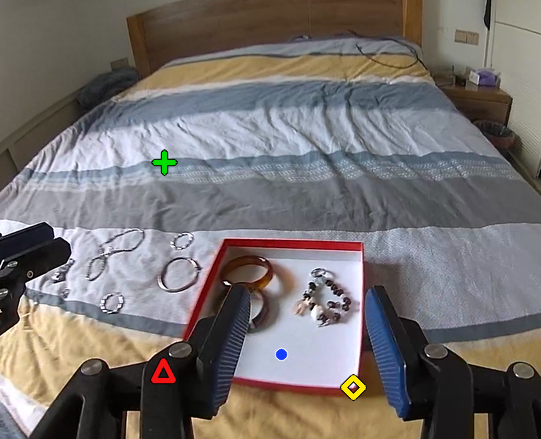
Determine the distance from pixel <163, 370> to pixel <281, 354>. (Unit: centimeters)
30.0 cm
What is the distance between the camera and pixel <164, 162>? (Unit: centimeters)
76.2 cm
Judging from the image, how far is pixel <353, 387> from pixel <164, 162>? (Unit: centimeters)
69.0 cm
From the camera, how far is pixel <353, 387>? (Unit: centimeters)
26.3 cm
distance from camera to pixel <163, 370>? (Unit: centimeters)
7.1 cm
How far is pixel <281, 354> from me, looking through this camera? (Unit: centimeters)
34.3 cm
